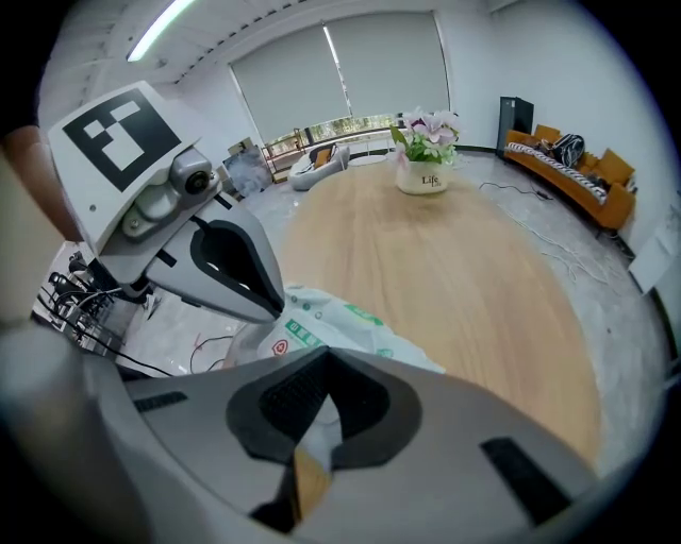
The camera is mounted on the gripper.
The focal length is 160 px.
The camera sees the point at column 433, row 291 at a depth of 18.1 centimeters.
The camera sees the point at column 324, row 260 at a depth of 27.9 centimeters.
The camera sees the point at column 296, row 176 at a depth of 191.7 centimeters.
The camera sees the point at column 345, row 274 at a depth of 24.5 centimeters.
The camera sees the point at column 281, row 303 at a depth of 14.1 centimeters.
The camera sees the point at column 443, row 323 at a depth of 15.3 centimeters.
